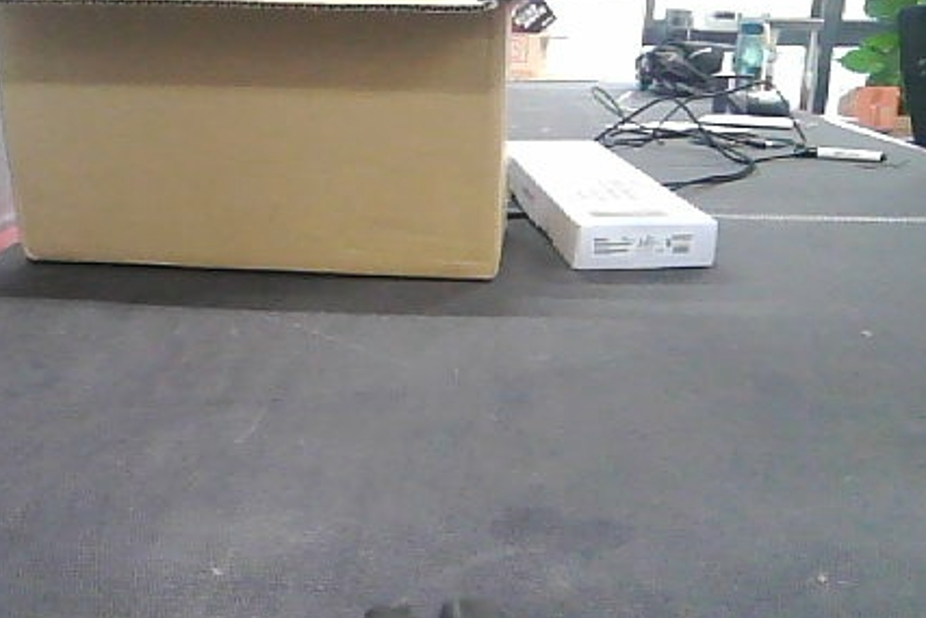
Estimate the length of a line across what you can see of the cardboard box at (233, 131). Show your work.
Physical size ≈ 44.9 cm
Opposite edges: (5, 128), (501, 136)
Size in the image = √((501 - 5)² + (136 - 128)²) = 496 px
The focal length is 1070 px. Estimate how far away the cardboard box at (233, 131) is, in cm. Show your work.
Distance = focal length × physical size / size in the image = 1070 × 44.9 / 496 = 96.9 cm
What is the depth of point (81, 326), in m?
0.847
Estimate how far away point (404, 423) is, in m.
0.667
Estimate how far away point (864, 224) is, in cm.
123.7
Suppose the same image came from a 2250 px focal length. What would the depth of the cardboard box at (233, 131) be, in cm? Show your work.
Distance = focal length × physical size / size in the image = 2250 × 44.9 / 496 = 203.7 cm
